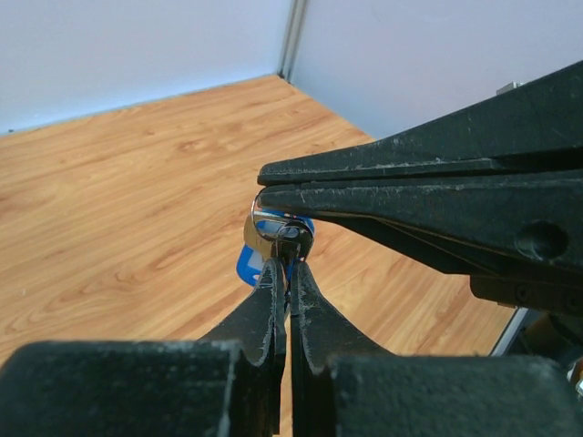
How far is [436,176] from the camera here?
9.8cm

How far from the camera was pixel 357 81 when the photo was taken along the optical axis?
895 millimetres

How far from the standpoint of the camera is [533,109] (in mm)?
85

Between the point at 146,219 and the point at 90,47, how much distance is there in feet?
1.076

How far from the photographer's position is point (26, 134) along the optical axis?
61.1 centimetres

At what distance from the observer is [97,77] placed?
679 millimetres

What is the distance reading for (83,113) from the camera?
0.695 m

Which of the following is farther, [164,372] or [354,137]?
[354,137]

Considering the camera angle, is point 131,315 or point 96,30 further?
point 96,30

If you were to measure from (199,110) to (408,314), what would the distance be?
1.766 ft

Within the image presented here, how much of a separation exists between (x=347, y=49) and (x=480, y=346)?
2.205 feet

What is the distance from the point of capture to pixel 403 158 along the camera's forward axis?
0.101 metres

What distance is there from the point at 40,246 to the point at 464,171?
20.10 inches

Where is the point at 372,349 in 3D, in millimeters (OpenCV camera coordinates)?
(14, 24, 70)

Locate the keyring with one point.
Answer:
[260,217]

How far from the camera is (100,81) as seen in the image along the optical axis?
2.248 ft

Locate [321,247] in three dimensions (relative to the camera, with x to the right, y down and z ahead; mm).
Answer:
(43, 42, 574)

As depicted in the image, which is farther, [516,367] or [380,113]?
[380,113]
